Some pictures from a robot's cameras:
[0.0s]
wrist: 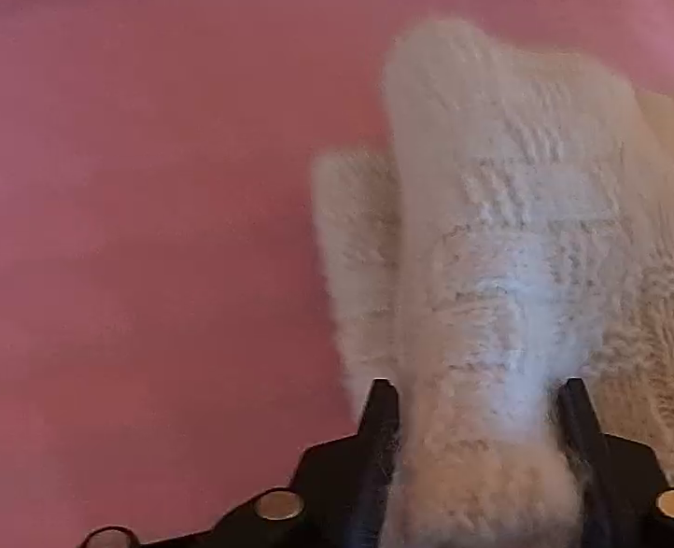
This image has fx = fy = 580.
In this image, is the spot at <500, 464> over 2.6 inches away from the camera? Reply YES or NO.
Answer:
YES
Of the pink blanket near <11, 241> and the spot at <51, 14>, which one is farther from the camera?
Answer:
That's the spot at <51, 14>.
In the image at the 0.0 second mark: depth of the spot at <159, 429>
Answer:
6.6 inches, roughly.
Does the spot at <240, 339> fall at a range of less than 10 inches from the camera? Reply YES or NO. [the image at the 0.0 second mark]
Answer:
YES
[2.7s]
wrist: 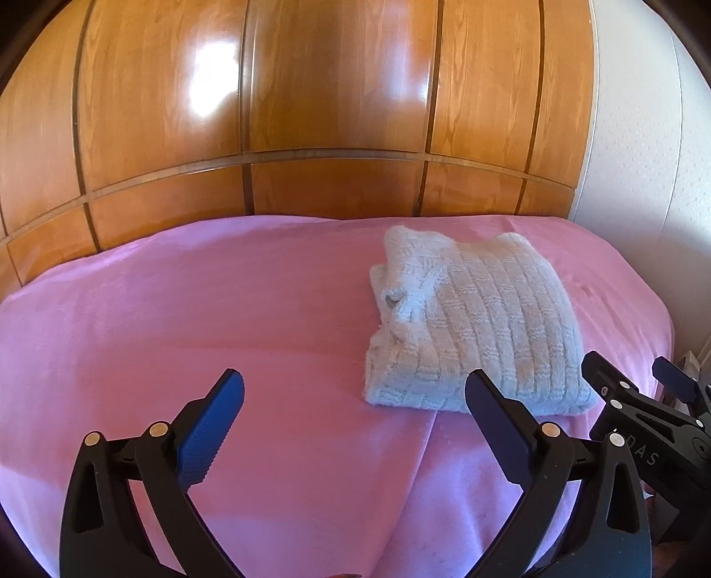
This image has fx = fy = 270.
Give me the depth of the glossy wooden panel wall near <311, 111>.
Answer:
It's 18.3 inches away.
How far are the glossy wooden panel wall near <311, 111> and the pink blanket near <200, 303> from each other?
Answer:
About 16.9 inches, straight-line.
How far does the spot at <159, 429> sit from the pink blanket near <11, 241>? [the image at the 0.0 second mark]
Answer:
It comes to 3.7 inches.
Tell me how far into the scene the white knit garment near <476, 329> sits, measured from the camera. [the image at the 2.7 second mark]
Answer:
I'd estimate 9.3 inches.
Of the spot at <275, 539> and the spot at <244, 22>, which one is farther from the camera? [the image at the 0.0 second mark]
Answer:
The spot at <244, 22>, by depth.
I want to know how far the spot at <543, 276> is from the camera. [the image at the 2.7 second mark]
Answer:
Looks like 10.6 inches.
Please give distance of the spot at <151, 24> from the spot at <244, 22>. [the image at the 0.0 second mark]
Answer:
roughly 2.0 inches
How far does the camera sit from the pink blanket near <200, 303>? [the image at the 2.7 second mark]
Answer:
About 13.1 inches from the camera.
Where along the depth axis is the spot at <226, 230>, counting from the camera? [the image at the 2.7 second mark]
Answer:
About 18.9 inches from the camera.
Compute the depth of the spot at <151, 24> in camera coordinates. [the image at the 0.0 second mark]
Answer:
11.1 inches, roughly.
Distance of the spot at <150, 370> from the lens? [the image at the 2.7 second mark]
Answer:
It's 8.9 inches away.
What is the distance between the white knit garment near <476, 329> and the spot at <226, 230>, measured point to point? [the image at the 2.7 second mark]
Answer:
Just about 18.4 inches.
